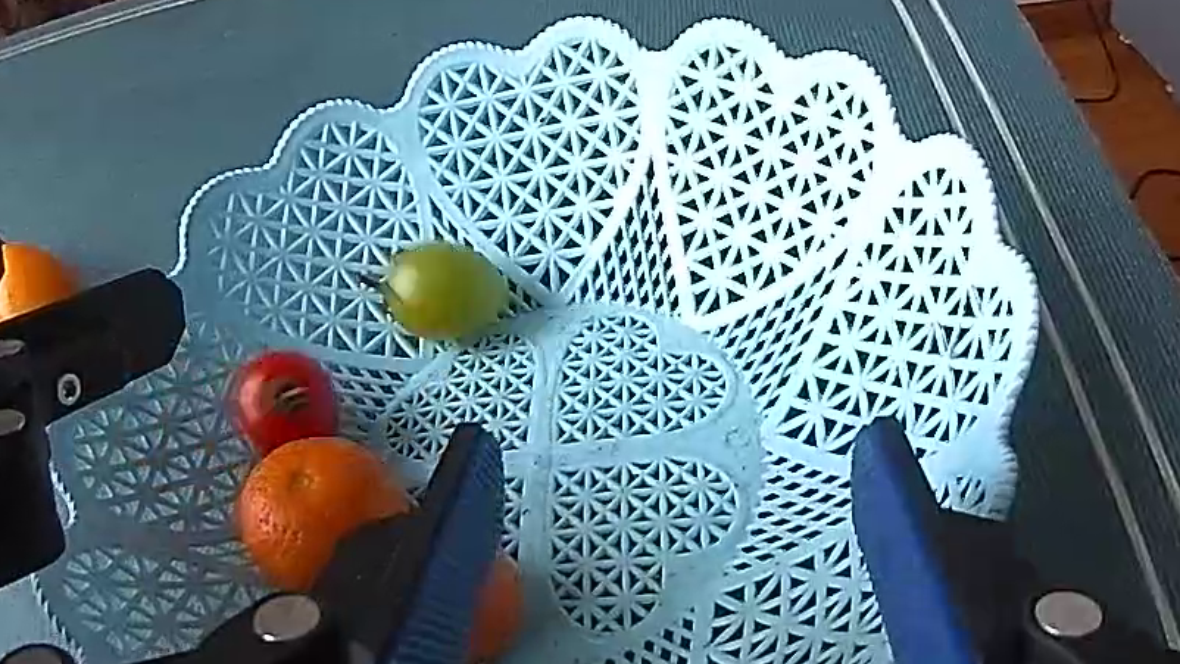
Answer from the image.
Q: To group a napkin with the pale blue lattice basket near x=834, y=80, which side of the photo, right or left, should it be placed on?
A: right
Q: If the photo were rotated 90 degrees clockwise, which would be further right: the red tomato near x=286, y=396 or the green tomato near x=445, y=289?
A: the green tomato
